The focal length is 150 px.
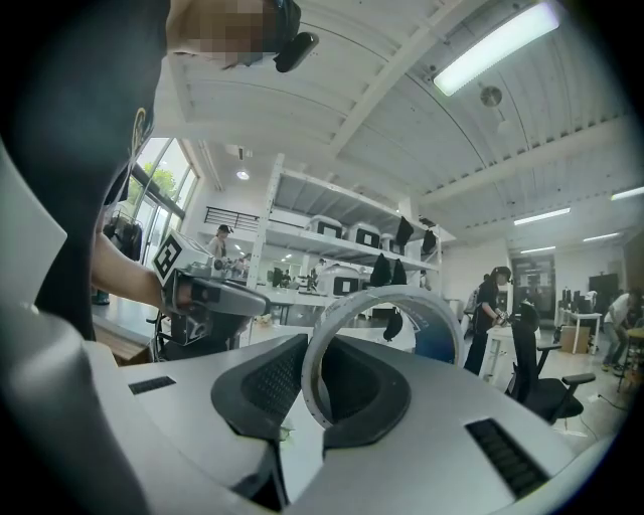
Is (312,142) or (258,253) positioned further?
(312,142)

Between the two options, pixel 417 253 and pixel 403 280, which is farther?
pixel 417 253

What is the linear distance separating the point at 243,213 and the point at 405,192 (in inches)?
244.71

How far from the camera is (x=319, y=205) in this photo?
1.381 meters

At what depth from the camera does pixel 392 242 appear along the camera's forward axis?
4.485 ft

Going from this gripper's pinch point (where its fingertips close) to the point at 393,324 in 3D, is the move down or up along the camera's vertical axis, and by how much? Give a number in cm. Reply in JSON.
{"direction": "down", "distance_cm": 48.8}

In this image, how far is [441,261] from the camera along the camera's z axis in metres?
1.525

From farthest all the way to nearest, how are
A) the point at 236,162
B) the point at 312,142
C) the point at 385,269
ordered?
the point at 236,162 > the point at 312,142 > the point at 385,269

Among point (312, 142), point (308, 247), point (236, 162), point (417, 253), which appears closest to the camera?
point (308, 247)

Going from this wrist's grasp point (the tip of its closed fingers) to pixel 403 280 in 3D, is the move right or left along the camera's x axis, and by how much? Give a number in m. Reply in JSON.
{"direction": "right", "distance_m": 0.695}

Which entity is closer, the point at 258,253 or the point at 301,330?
the point at 258,253

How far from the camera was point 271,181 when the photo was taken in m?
0.923

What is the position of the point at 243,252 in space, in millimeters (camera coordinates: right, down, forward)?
(-3303, -226, 6084)

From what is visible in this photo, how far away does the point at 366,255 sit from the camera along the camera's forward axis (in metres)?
1.308

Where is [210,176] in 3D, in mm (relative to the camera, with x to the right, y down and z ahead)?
(-4431, -3315, 4932)

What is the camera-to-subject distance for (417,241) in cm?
202.0

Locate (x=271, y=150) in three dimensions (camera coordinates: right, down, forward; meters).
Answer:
(-0.610, -1.341, 1.607)

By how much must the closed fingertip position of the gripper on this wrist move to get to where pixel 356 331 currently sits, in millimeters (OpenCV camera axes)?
(412, 764, 1467)

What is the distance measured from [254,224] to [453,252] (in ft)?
24.828

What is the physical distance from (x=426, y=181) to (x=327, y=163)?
5.270ft

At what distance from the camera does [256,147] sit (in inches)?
61.11

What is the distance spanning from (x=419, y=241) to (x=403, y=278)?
1.223 meters

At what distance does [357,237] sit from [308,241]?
16.64 inches

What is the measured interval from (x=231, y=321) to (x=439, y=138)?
2351 millimetres

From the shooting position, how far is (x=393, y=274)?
118.0 cm

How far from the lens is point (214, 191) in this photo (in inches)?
223.84

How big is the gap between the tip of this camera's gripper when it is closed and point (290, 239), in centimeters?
104.8
